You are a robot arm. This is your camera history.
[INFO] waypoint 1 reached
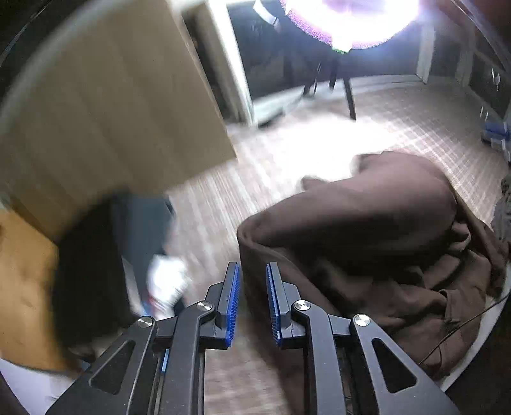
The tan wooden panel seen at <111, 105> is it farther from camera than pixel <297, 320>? yes
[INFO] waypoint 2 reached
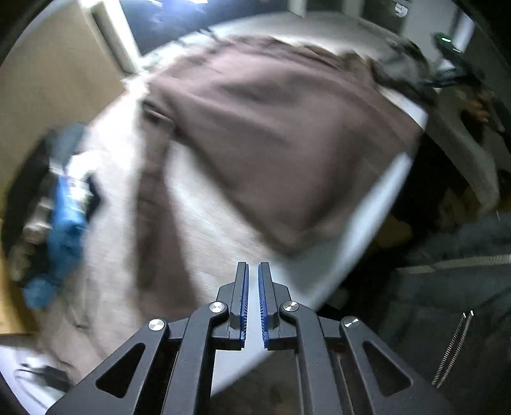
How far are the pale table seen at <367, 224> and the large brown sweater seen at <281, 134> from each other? approx. 17.4 cm
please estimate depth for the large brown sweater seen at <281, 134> approx. 26.7 cm
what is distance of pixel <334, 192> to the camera approx. 24.0 cm
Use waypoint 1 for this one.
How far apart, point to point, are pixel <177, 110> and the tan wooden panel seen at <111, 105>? approx. 12.2 cm
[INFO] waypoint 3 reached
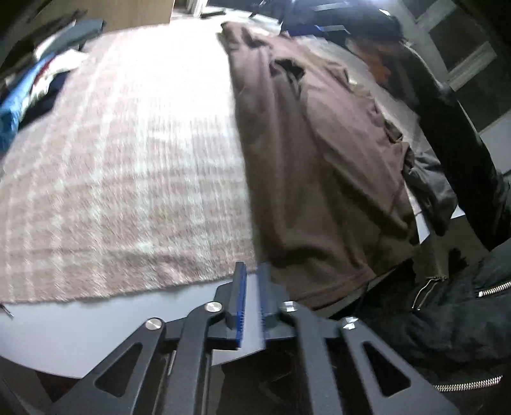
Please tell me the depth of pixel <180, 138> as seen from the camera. approx. 19.8 cm
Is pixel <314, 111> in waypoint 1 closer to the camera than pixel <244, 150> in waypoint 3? no
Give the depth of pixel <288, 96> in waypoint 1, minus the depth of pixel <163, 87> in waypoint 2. 15.7 cm
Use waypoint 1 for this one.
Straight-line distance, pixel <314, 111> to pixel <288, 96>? approx. 11.7 cm
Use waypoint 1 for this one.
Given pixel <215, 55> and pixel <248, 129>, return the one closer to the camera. pixel <215, 55>
